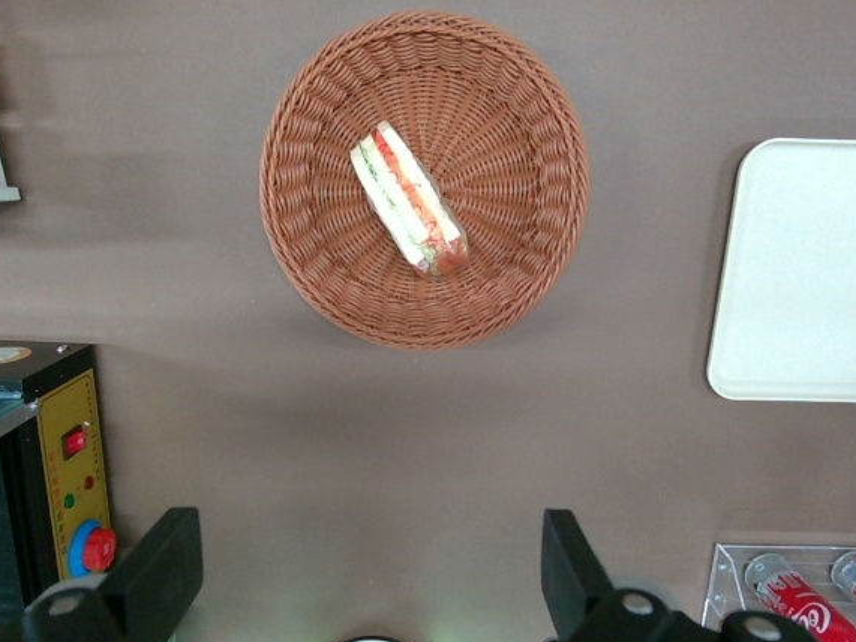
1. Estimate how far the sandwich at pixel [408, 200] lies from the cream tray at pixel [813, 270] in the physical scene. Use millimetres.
426 millimetres
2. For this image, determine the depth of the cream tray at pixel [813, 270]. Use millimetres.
588 millimetres
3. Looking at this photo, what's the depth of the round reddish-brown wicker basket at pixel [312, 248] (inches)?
22.3 inches
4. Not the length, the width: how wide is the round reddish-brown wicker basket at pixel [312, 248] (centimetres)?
29.2 centimetres
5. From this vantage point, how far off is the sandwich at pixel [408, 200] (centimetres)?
48.0 centimetres
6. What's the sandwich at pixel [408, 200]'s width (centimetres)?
5.2 centimetres
